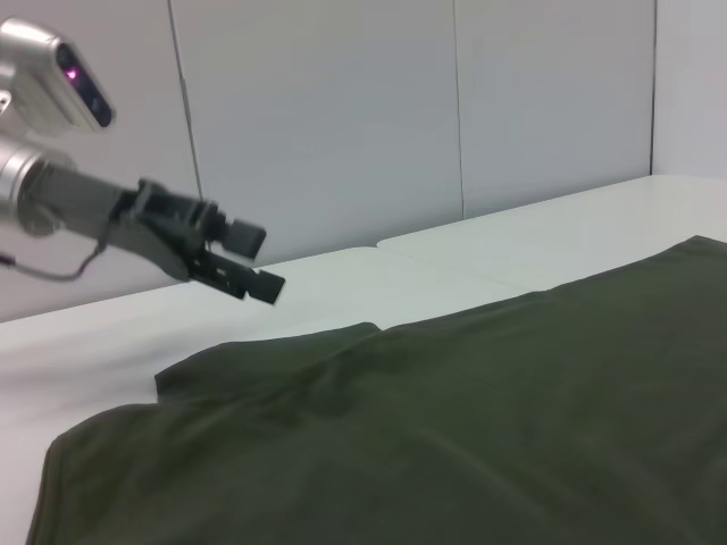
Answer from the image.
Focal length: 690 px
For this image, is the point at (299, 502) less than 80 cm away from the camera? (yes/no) yes
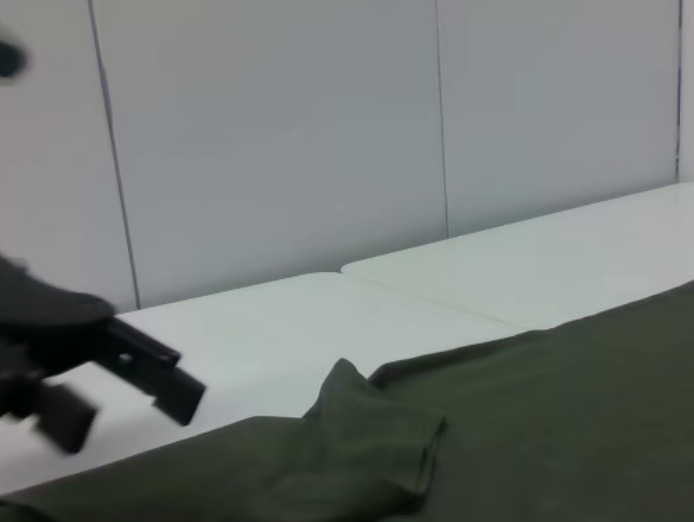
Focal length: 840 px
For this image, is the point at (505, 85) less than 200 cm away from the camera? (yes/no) yes
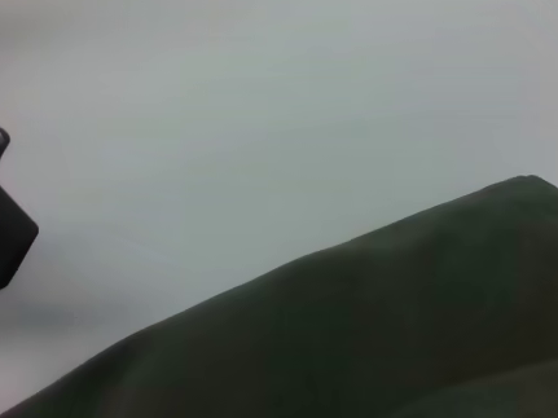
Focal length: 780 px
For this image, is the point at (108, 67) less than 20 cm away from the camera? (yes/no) no
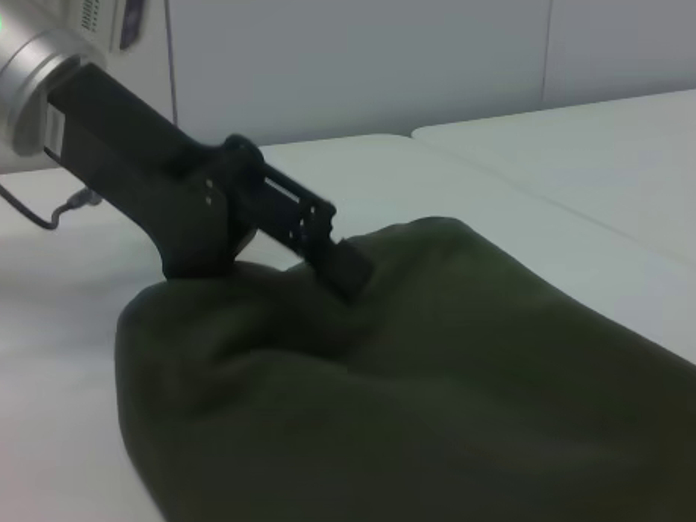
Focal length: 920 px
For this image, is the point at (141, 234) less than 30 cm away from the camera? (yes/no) no
